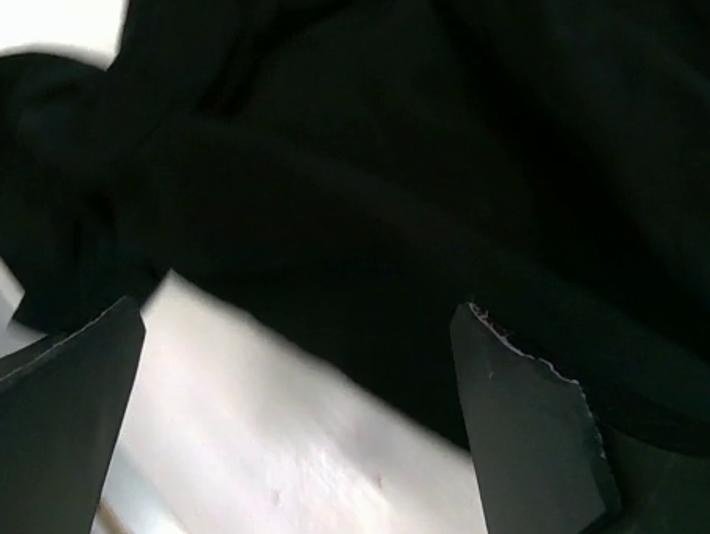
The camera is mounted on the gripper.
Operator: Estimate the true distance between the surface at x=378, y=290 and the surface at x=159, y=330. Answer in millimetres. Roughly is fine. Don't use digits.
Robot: eighty-six millimetres
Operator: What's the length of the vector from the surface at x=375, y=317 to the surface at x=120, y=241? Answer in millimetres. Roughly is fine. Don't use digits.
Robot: ninety-five millimetres
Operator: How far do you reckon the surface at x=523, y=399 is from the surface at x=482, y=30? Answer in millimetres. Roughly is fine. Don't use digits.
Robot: one hundred forty-eight millimetres
